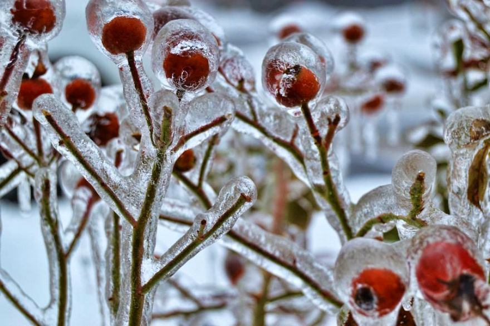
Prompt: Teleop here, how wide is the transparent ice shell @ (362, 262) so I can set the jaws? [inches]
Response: 0.6 in

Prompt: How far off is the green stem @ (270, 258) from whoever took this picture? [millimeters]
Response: 206 mm

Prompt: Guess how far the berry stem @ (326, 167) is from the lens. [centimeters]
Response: 20.0 cm

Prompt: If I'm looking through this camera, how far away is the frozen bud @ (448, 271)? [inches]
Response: 6.2 in

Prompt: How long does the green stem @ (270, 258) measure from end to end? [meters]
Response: 0.044 m

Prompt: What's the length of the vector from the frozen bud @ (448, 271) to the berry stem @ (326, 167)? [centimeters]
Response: 4.9 cm

